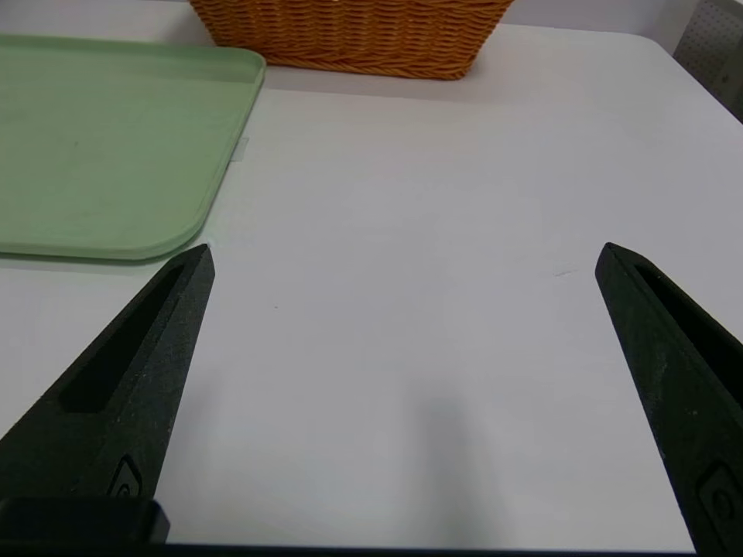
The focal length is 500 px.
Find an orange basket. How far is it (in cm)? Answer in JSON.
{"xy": [385, 37], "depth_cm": 40.9}
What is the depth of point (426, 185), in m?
0.325
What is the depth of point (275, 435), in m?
0.196
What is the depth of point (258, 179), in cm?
31.9
